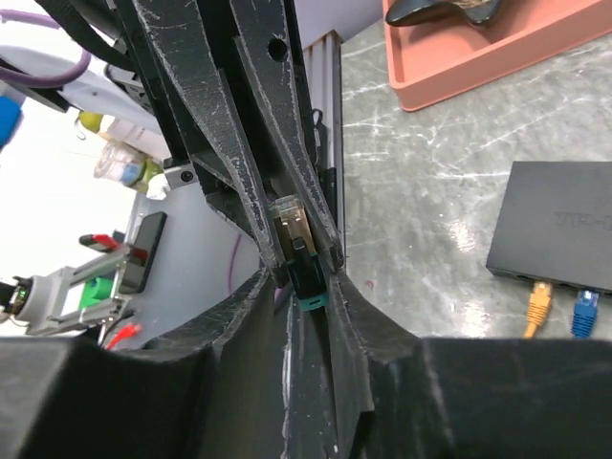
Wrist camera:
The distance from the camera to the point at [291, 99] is 13 cm.
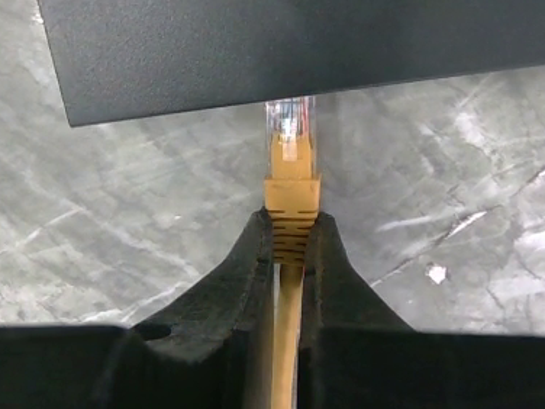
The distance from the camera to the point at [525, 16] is 11 cm.
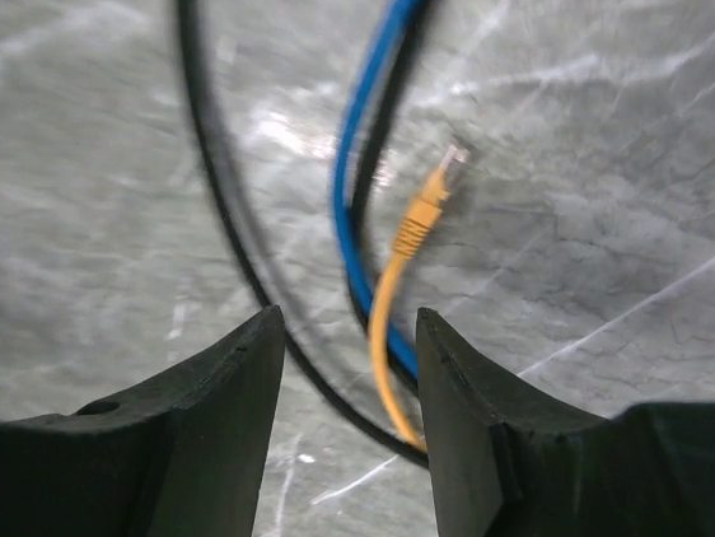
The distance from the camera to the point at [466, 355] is 10 cm.
